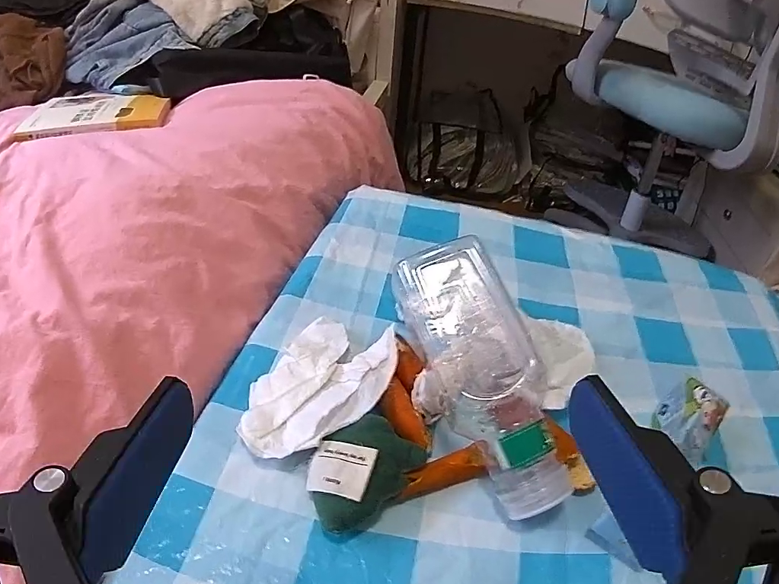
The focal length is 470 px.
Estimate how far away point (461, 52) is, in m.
1.457
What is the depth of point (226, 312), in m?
0.323
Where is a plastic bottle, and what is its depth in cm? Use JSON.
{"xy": [474, 357], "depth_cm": 23.3}
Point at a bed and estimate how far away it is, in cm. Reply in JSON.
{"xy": [39, 288], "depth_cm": 26.5}
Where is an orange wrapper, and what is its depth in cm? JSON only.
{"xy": [443, 467], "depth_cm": 23.8}
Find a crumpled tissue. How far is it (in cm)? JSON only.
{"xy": [317, 399], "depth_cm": 26.4}
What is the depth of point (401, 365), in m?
0.297
